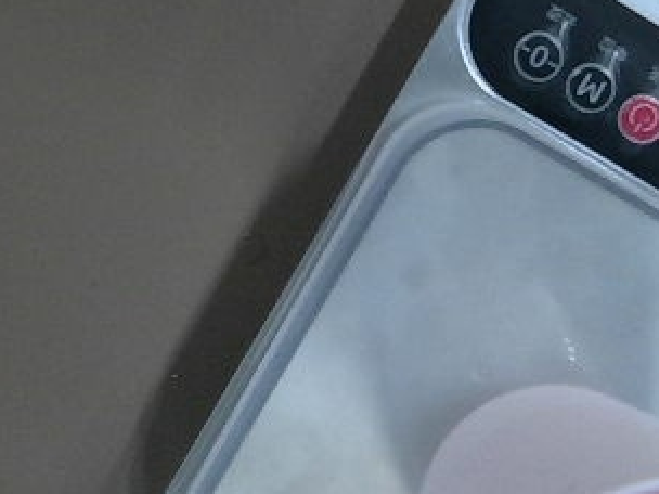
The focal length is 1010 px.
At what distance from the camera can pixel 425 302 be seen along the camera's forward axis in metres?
0.226

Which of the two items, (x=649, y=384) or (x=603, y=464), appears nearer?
(x=603, y=464)

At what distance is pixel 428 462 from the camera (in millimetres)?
233

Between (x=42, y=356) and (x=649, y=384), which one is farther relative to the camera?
(x=42, y=356)

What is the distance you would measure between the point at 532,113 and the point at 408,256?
4.5 cm

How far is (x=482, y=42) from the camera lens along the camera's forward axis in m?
0.229

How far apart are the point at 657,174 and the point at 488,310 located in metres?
0.054

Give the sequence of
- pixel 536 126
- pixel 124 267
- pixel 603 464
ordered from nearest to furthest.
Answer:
pixel 603 464
pixel 536 126
pixel 124 267

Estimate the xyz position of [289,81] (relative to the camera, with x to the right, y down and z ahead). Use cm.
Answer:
(-1.0, -4.2, 25.1)

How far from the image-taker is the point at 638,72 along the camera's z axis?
0.232 meters

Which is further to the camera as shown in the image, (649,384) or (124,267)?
(124,267)

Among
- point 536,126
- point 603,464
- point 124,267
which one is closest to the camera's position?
point 603,464

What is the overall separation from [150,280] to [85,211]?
0.079 feet

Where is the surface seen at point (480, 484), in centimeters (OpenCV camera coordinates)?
(2.9, 4.6, 20.1)

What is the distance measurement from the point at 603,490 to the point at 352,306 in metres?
0.072

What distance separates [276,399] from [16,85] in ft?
0.330

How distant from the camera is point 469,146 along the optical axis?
0.219 metres

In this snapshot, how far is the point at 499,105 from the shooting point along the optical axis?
23.1cm

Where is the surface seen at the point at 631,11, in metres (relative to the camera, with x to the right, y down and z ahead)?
(0.070, -0.055, 0.229)

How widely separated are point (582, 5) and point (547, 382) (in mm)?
87

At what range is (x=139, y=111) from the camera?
0.825 ft

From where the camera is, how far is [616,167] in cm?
23.4

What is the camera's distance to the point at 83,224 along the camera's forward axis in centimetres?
25.7
